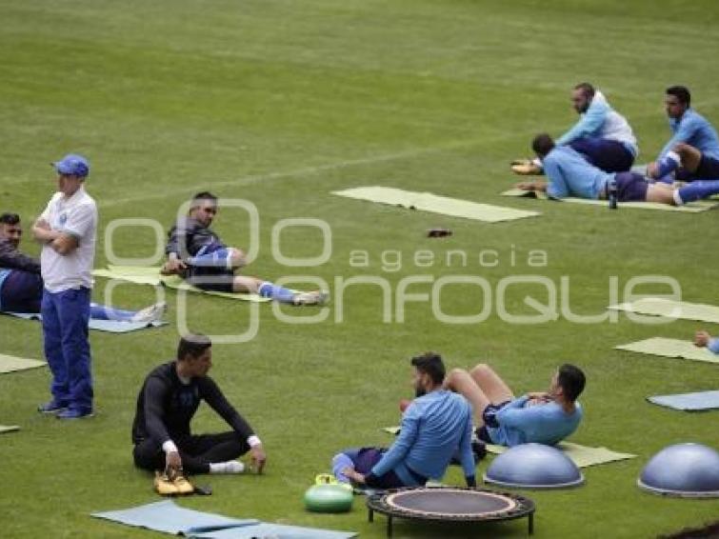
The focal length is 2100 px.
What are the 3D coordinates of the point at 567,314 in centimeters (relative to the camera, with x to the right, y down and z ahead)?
(250, 54, 2525)

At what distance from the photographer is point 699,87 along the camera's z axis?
41.9m

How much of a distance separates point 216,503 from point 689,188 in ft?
51.4

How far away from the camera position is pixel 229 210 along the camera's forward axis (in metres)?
30.7

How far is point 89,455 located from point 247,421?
1791 millimetres

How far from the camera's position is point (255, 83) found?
4111cm

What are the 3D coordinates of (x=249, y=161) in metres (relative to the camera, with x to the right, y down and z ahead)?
(-1.79, -1.77, 34.42)

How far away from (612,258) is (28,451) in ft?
36.9

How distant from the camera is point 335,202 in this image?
104ft

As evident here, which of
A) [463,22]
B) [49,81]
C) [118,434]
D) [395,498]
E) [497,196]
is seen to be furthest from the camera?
[463,22]

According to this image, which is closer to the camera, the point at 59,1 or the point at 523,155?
the point at 523,155

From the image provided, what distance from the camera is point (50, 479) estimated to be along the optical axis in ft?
60.1

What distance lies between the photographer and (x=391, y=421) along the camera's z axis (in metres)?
20.4

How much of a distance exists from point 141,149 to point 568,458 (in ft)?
58.8

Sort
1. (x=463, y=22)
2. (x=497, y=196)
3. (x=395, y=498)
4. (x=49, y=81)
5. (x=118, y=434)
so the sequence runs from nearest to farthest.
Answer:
(x=395, y=498) < (x=118, y=434) < (x=497, y=196) < (x=49, y=81) < (x=463, y=22)

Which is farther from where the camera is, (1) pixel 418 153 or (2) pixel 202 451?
(1) pixel 418 153

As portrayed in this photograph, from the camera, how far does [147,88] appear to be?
4034 centimetres

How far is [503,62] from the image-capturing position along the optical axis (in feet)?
145

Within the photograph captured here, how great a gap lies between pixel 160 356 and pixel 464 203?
9.61 m

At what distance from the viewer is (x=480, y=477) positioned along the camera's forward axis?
60.6ft

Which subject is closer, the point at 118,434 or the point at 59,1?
the point at 118,434

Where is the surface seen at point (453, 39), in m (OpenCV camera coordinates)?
(2.09, -5.10, 46.55)

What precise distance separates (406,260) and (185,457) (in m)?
9.90
